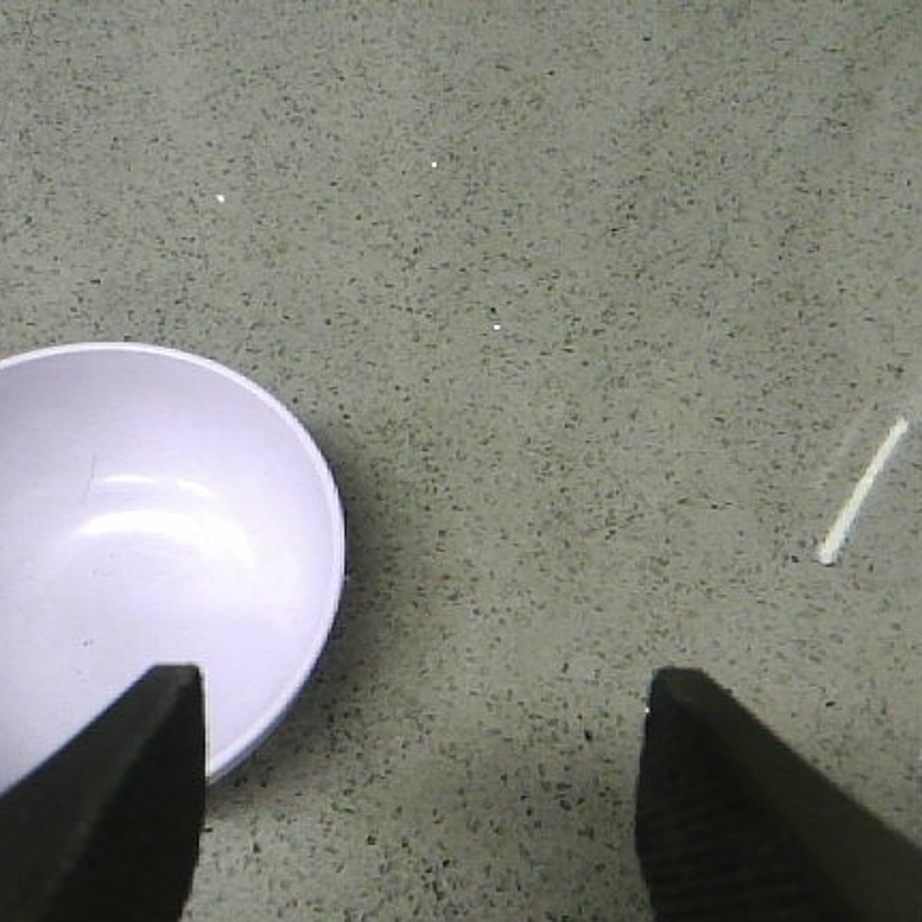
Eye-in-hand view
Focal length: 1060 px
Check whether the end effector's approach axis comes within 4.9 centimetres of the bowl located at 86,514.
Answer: No
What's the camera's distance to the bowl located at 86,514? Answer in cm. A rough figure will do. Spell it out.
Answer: Thirty-two centimetres
